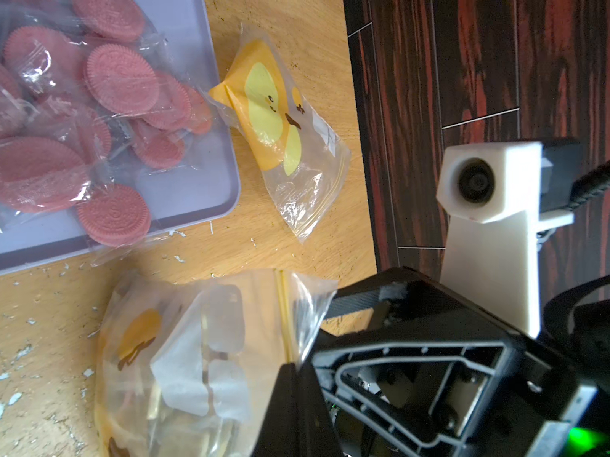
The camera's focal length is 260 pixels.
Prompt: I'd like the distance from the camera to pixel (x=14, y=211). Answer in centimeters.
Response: 15cm

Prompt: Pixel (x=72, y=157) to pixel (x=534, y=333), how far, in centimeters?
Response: 27cm

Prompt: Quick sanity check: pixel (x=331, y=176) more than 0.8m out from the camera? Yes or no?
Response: No

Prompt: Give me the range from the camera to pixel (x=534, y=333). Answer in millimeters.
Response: 118mm

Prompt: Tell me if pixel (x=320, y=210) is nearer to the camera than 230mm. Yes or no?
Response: No

